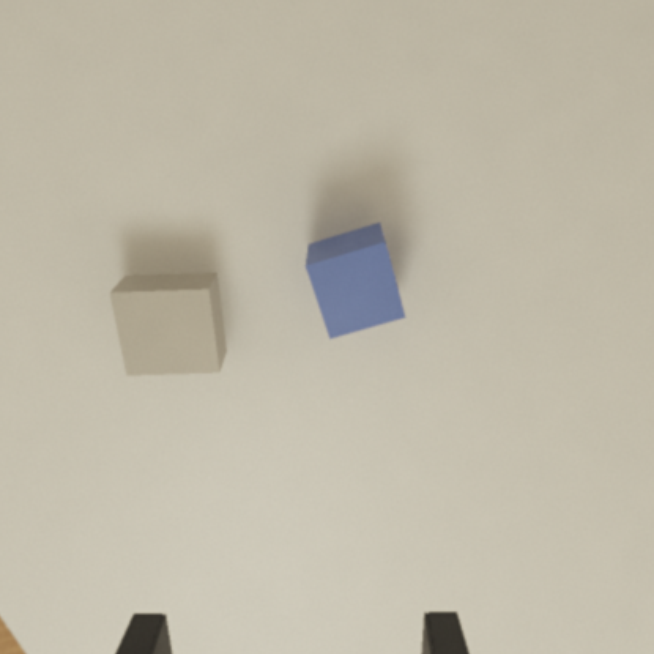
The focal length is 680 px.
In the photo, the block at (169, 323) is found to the left of the gripper.
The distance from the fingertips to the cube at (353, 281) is 23 cm.
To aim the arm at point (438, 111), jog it 6 cm right and 9 cm up.
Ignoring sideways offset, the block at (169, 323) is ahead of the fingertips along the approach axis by 24 cm.
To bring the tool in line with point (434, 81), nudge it right.
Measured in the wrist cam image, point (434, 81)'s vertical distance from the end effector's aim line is 10 cm up.
